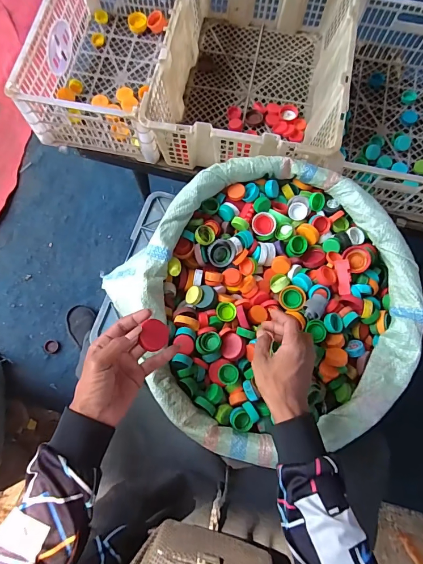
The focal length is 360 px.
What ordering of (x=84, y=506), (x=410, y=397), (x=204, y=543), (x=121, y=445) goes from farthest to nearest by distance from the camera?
(x=410, y=397) → (x=121, y=445) → (x=204, y=543) → (x=84, y=506)

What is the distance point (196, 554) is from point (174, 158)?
2.125ft

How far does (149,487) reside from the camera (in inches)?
20.44

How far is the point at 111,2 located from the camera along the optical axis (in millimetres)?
841

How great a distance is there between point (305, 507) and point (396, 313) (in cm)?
30.4

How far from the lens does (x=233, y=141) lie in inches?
24.67

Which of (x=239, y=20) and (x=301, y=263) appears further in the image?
(x=239, y=20)

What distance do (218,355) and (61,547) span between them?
290 millimetres

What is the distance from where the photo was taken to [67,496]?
36.8 centimetres

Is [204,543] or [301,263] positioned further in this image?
[301,263]

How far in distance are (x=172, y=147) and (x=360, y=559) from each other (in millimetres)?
662

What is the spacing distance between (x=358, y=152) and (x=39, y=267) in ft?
3.412

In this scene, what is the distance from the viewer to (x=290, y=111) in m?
0.797

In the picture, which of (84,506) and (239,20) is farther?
(239,20)

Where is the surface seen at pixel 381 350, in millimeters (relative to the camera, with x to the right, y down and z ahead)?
(251, 100, 544)

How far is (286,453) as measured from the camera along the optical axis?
0.428 metres

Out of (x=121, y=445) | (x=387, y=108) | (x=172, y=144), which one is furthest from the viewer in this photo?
(x=387, y=108)

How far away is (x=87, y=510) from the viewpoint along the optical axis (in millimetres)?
380

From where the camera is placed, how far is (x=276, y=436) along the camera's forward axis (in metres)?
0.437

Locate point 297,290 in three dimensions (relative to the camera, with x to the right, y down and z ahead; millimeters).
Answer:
(135, 12, 565)

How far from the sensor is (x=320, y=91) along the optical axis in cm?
79.5

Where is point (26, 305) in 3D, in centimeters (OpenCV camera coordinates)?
(-62.0, 7.6, 118.1)

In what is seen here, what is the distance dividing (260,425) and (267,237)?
29.9cm
